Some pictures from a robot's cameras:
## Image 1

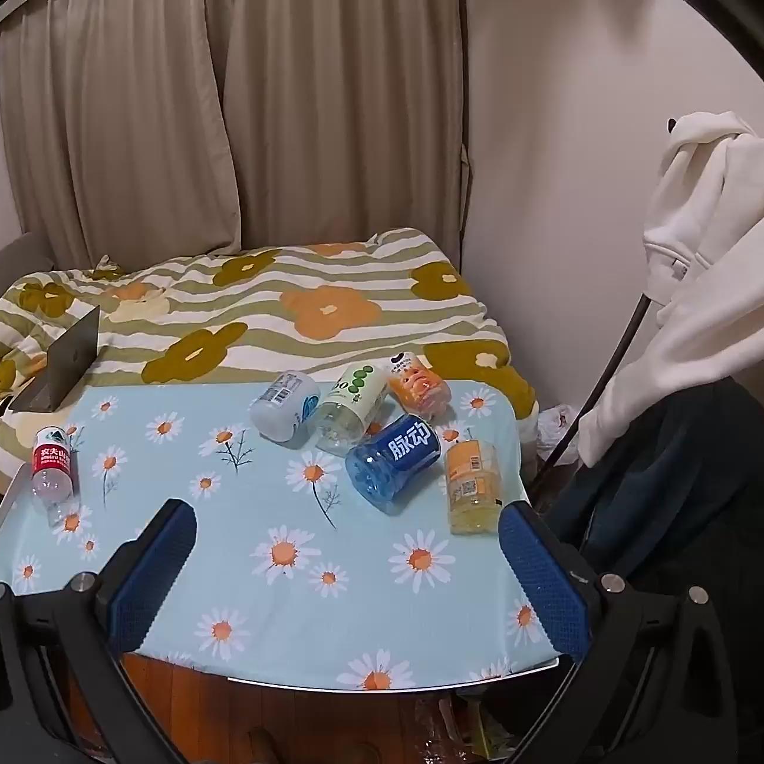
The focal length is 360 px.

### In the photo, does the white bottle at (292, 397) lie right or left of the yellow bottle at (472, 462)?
left

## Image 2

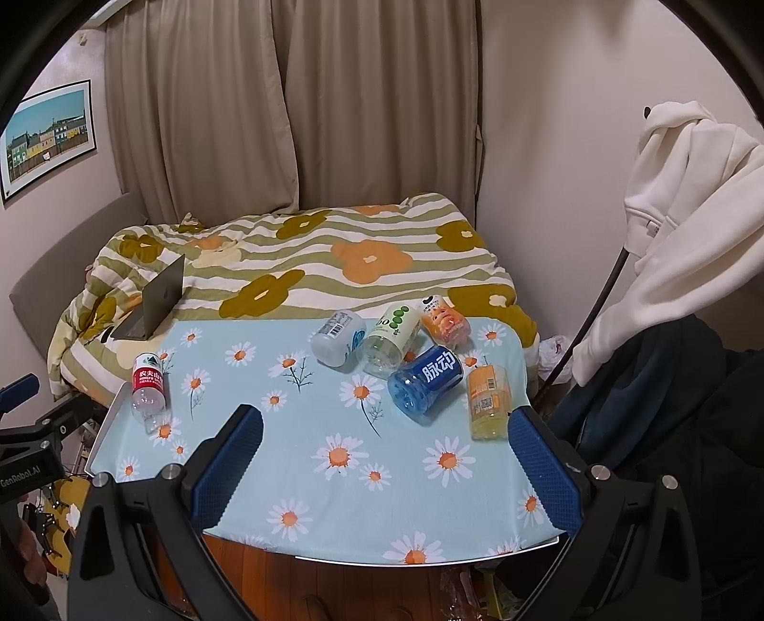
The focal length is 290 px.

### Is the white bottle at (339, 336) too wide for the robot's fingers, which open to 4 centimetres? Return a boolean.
true

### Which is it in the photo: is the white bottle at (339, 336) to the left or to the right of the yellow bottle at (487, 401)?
left

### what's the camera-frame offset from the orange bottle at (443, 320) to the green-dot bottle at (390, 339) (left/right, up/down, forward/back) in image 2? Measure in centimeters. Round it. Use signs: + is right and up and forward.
[-8, -3, -3]

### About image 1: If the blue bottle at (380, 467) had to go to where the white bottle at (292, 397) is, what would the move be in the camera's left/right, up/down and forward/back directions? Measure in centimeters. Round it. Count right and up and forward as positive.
[-10, +7, +8]

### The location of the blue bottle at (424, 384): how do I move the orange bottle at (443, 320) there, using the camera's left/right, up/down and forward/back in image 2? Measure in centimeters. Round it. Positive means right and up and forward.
[-4, -8, -9]

